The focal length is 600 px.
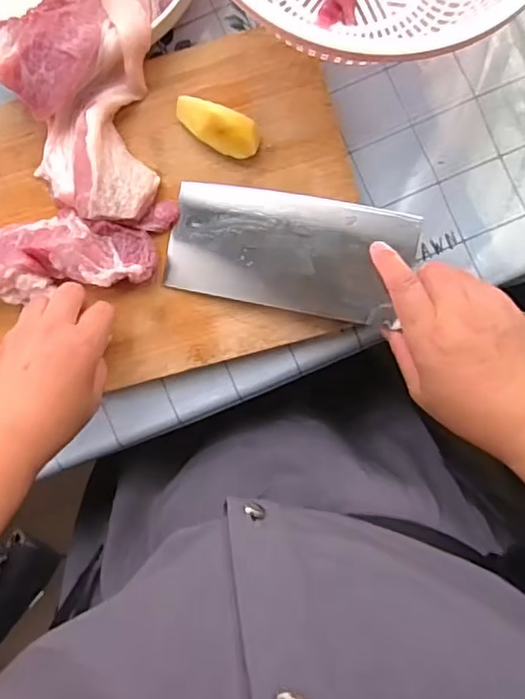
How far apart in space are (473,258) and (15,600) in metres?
0.385

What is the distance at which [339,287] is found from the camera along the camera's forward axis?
1.422 ft

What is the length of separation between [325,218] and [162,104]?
15.1 centimetres

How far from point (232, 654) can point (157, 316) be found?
27.3cm

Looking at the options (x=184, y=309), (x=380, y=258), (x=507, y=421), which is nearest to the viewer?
(x=507, y=421)

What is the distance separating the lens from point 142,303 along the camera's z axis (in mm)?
449

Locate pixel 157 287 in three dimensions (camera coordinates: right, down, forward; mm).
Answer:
(-82, -50, 449)

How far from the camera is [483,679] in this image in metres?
0.203

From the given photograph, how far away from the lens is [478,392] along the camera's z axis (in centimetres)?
36.4

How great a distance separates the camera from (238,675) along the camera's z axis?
8.43 inches

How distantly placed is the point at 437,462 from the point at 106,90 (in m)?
0.375

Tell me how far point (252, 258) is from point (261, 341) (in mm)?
63

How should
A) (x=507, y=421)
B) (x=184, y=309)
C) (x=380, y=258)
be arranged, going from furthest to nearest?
(x=184, y=309) > (x=380, y=258) > (x=507, y=421)

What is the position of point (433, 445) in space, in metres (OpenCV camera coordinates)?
(0.137, 0.073, 0.516)

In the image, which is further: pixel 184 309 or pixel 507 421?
pixel 184 309

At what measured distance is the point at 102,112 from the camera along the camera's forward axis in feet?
1.332

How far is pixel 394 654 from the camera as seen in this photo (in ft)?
0.709

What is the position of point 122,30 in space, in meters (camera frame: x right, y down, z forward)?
(-0.099, -0.225, 0.388)

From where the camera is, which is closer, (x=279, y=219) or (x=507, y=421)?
(x=507, y=421)

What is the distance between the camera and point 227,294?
45.0 centimetres

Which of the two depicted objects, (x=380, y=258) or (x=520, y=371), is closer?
(x=520, y=371)

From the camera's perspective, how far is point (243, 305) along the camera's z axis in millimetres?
452

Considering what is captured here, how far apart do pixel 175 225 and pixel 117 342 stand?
100 millimetres
